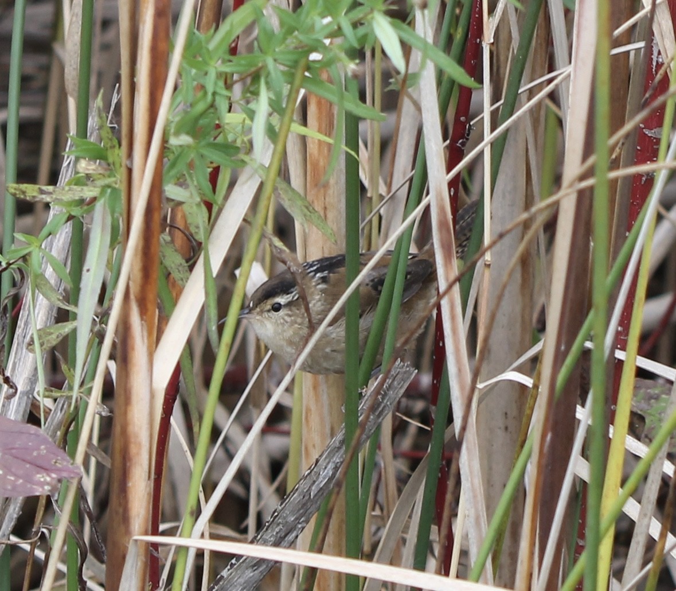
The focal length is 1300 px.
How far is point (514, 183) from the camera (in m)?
0.71
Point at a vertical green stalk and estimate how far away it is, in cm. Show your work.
Position in the image: (560, 383)
Edges: (474, 580), (644, 207)
Size in pixels = sqrt((644 - 474)**2 + (580 - 207)**2) = 410 px
Physical size ~ 15.2 cm
Distance from the camera = focal length * physical size / size in pixels = 1300 * 15.2 / 410 = 48.2 cm
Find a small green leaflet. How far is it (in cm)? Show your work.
Position in the image: (295, 203)
Edges: (242, 156), (335, 241)
Size in pixels = sqrt((335 - 242)**2 + (241 - 156)**2) = 126 px
Physical size ~ 4.8 cm
Distance from the camera = focal length * physical size / size in pixels = 1300 * 4.8 / 126 = 49.5 cm
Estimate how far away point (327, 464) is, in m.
0.60
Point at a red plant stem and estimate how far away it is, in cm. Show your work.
Position in the image: (641, 194)
Edges: (610, 418), (671, 2)
Size in pixels = sqrt((671 - 610)**2 + (418 - 2)**2) = 420 px
Physical size ~ 20.4 cm
Distance from the camera = focal length * physical size / size in pixels = 1300 * 20.4 / 420 = 63.1 cm
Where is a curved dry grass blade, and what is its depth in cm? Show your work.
Position in the image: (452, 301)
Edges: (419, 12), (489, 576)
Size in pixels = sqrt((489 - 419)**2 + (576 - 12)**2) = 568 px
Physical size ~ 23.1 cm
Distance from the camera = focal length * physical size / size in pixels = 1300 * 23.1 / 568 = 52.9 cm
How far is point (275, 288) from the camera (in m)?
0.90
